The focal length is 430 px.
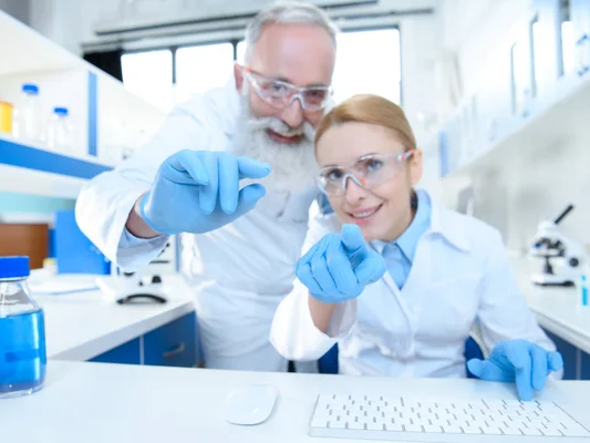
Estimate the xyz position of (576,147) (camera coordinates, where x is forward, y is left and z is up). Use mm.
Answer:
(2160, -1435, 376)

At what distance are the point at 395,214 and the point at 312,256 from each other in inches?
19.3

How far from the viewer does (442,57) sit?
4.02m

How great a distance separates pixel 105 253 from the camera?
106 centimetres

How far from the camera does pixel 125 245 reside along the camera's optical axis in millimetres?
1028

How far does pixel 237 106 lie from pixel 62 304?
2.92ft

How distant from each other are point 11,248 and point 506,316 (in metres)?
2.70

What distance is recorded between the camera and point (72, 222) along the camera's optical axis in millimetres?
2142

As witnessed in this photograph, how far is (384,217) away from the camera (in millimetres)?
1111

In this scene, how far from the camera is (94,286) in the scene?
6.02ft

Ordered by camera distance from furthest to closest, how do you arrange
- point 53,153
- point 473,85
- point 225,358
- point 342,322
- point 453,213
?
point 473,85 > point 53,153 > point 225,358 > point 453,213 > point 342,322

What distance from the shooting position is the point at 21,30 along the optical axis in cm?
172

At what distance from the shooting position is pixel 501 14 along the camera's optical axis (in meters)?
2.90

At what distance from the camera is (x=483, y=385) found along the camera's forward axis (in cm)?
76

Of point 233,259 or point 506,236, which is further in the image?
point 506,236

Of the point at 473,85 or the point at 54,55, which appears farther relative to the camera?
the point at 473,85

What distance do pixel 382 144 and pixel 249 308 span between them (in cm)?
76

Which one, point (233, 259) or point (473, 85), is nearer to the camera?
point (233, 259)

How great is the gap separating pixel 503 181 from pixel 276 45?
2.59m

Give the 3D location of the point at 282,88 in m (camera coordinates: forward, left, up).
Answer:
(1.28, 0.04, 0.40)

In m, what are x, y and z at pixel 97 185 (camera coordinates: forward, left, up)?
(1.12, 0.51, 0.09)

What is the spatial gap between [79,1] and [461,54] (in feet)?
11.5

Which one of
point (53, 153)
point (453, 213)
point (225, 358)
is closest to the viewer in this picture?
point (453, 213)
